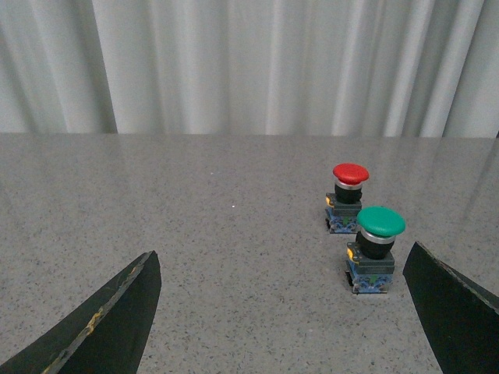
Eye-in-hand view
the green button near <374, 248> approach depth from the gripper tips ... 0.13 meters
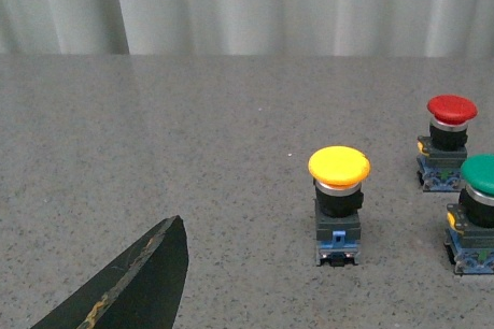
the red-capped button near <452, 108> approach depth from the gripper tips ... 0.23 meters
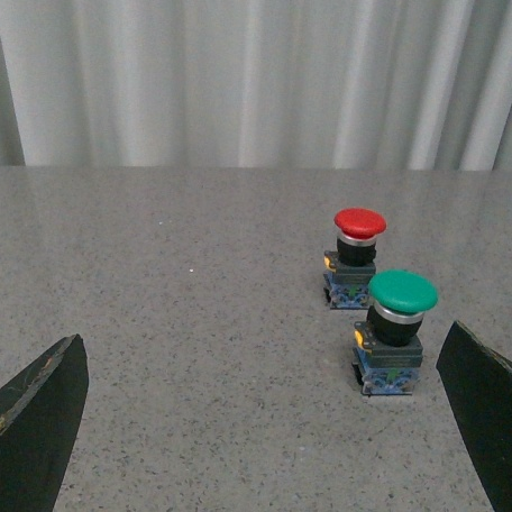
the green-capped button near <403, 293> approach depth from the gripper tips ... 0.13 meters
